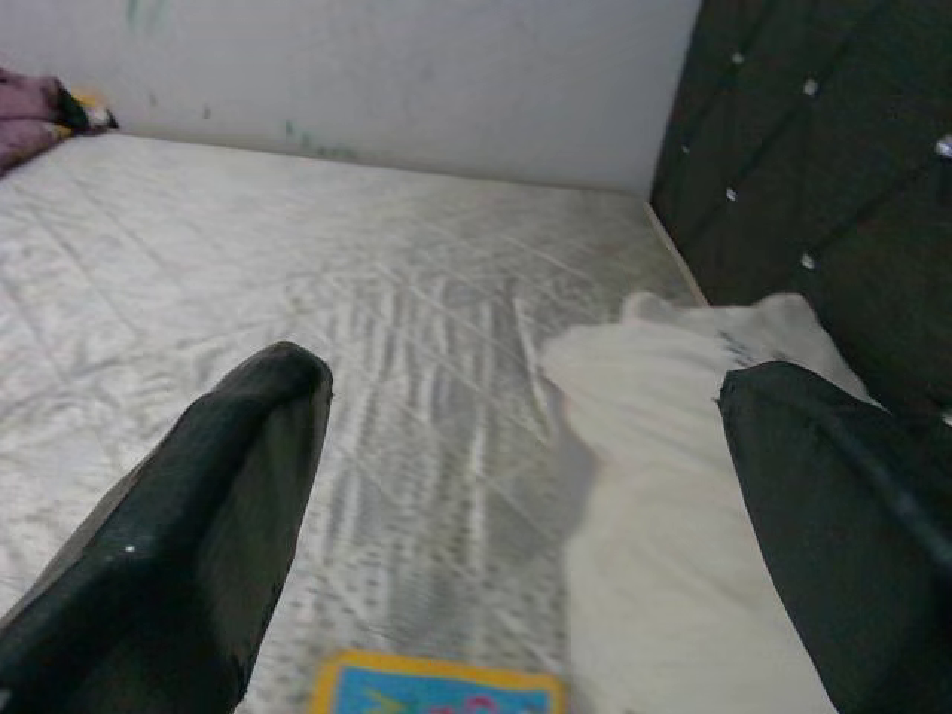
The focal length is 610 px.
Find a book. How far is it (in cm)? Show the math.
Location: (439, 692)
Edge pixels: (316, 682), (561, 682)
Size in the image = 561 − 316 = 245 px
Physical size ≈ 19.3 cm
Depth = focal length × physical size / size in the image = 610 × 19.3 / 245 = 48.1 cm
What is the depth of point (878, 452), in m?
0.07
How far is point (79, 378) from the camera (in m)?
0.71
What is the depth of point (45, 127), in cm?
128.7
